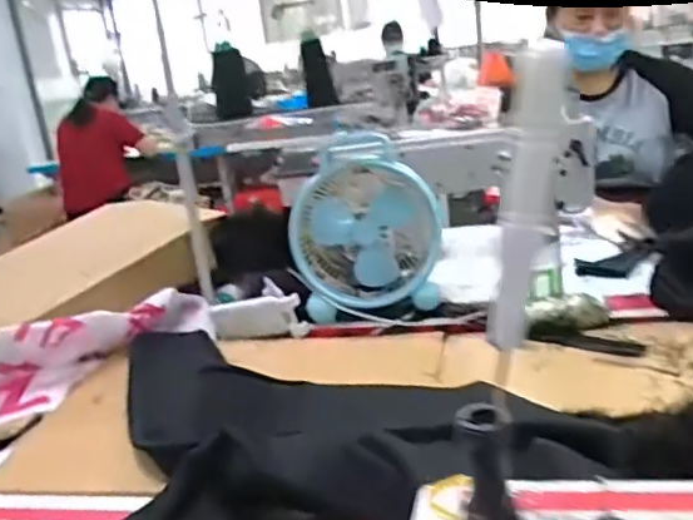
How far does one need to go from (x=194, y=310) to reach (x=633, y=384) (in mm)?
594

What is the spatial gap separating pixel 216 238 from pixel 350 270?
0.30 metres

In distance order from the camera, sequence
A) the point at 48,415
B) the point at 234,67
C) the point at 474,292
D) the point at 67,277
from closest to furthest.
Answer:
the point at 48,415 → the point at 234,67 → the point at 474,292 → the point at 67,277

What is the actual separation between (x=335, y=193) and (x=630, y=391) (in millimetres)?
511

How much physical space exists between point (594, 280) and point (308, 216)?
0.43 metres

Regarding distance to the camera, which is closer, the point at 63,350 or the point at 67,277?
the point at 63,350

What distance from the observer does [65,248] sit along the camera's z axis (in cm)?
119.8

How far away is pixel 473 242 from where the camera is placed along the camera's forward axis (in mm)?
1079

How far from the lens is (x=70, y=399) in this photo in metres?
0.87

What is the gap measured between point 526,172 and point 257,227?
0.49 m

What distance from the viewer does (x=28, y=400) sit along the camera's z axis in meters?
0.87

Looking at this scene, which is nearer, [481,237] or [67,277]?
[481,237]

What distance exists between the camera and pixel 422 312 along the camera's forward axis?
100.1 centimetres

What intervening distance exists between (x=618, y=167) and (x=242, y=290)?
0.81 m

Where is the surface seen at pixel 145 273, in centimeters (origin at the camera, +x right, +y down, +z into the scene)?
(-29.4, 2.0, 103.0)

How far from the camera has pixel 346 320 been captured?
1.03 metres

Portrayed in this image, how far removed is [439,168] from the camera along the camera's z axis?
1154 millimetres

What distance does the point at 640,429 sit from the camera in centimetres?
55.1

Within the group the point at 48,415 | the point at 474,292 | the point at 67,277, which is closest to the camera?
the point at 48,415

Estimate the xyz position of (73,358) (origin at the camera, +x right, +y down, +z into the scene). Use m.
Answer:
(-0.364, 0.132, 0.934)

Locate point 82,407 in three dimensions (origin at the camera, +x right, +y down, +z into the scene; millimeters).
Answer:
(-330, 185, 874)

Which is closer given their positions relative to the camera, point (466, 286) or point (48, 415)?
point (48, 415)

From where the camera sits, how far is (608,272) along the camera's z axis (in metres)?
1.07
